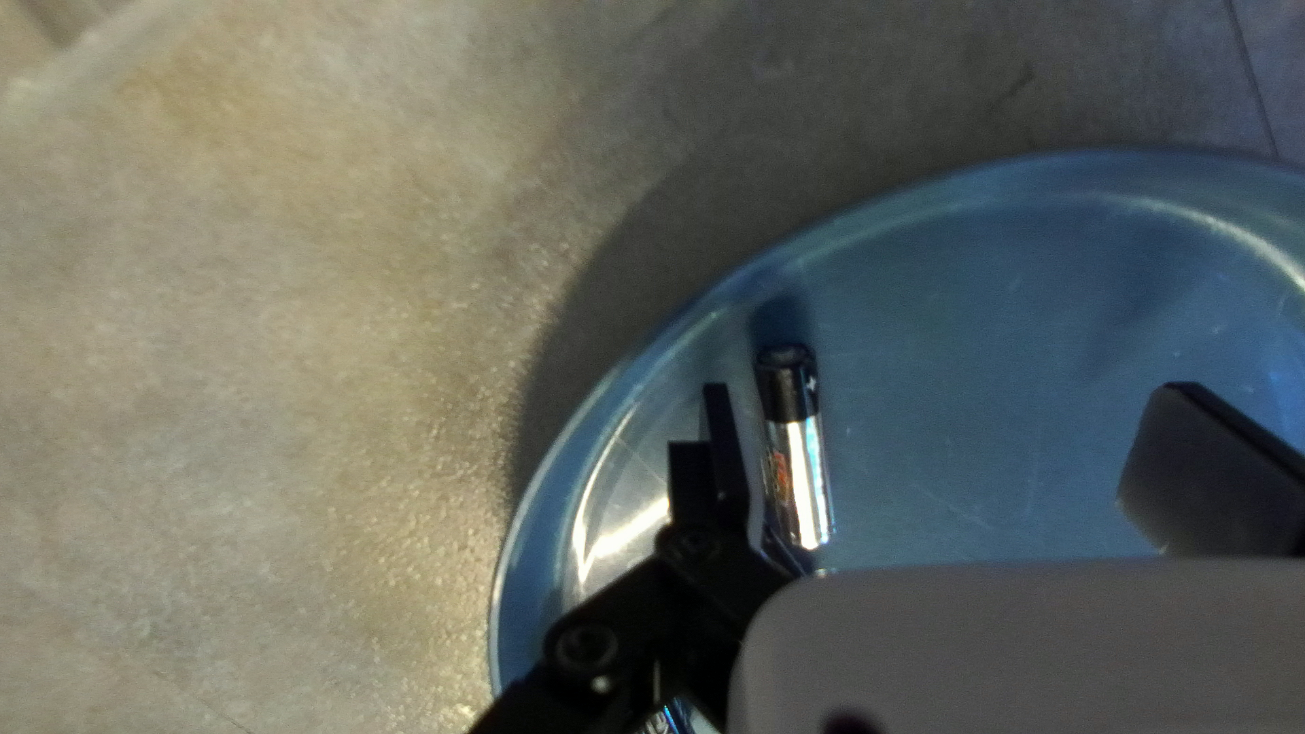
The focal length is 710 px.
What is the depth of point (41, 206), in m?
0.146
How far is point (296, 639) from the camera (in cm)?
20.0
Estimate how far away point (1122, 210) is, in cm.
15.5
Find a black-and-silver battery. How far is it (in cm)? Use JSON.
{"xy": [798, 455], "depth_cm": 16.9}
